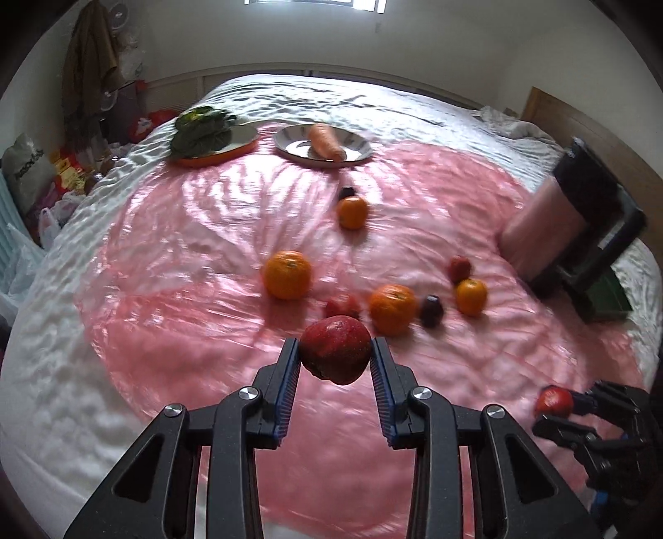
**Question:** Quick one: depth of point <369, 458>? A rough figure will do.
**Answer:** 14 centimetres

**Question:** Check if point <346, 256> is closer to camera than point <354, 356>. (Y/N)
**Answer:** N

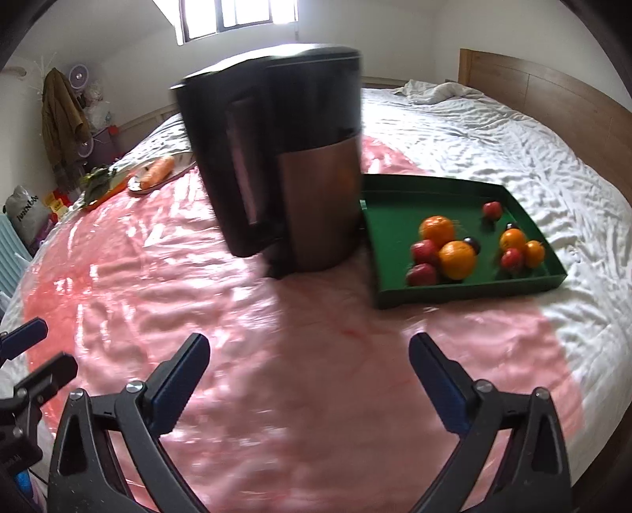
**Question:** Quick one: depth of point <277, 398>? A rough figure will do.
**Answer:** 16 centimetres

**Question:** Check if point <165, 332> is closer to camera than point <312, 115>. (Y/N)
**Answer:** N

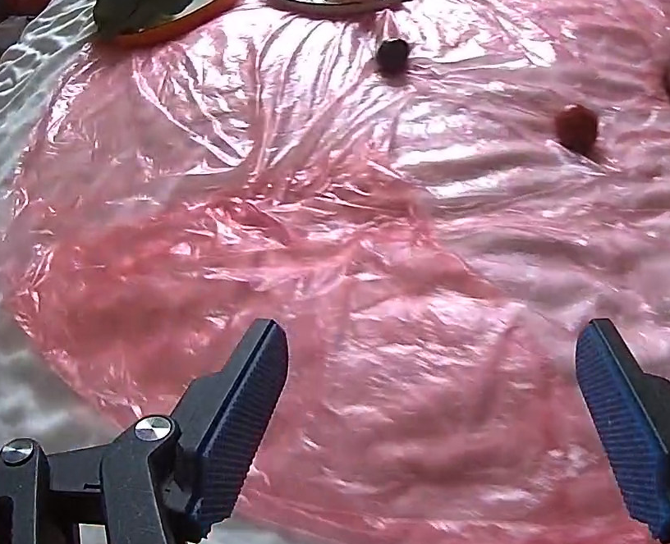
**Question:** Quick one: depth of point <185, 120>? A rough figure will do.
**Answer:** 36 centimetres

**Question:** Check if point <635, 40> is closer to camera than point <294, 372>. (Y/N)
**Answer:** N

